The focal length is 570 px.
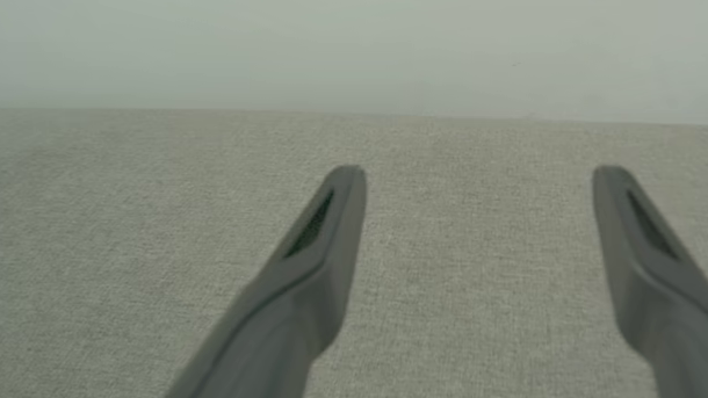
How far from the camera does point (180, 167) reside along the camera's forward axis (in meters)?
0.44

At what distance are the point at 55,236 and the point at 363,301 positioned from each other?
205mm

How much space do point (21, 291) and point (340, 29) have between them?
0.41 m

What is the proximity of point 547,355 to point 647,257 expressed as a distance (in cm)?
19.9

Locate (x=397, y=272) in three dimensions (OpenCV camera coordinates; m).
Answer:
(0.024, 0.039, 0.316)

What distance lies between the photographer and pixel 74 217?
40.2 cm

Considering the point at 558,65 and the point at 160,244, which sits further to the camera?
the point at 558,65

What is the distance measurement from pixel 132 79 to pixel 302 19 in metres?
0.24

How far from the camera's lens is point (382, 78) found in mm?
660

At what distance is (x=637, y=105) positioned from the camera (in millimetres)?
594

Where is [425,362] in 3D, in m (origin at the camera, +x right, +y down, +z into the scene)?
(0.033, 0.075, 0.268)

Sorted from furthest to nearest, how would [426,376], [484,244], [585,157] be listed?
[585,157] → [484,244] → [426,376]

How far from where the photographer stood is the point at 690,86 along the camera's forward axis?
1.853ft

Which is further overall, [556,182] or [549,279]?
[556,182]

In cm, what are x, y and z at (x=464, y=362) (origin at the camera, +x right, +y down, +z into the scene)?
(5.1, 7.5, 26.4)

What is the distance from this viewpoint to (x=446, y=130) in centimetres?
45.6

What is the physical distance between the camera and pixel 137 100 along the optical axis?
0.77 metres

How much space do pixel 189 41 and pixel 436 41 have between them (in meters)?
0.29

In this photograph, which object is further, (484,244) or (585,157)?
(585,157)

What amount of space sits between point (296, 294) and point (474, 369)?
0.20 meters

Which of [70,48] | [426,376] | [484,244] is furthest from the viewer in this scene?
[70,48]

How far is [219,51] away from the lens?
2.279 ft

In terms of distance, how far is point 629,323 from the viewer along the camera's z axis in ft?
0.27
